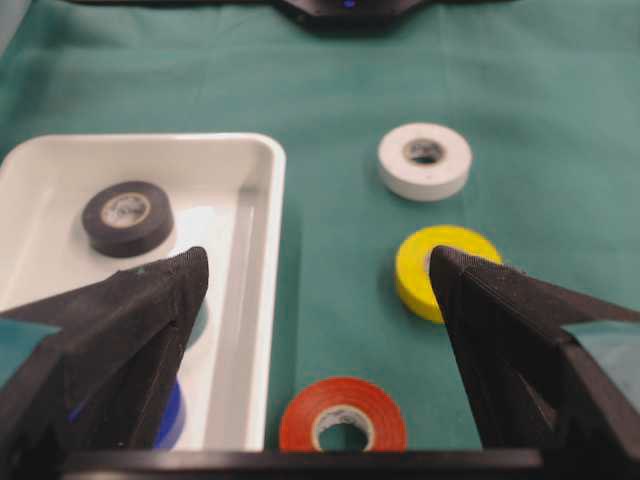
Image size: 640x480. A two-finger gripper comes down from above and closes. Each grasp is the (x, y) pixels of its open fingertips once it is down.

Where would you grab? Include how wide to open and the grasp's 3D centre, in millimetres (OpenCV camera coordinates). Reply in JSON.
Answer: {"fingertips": [[74, 242], [183, 206]], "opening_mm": 88, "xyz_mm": [-142, -9, 501]}

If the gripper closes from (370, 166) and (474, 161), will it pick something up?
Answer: Yes

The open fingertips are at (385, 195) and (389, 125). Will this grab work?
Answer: No

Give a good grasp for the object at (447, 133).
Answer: [[369, 159], [476, 172]]

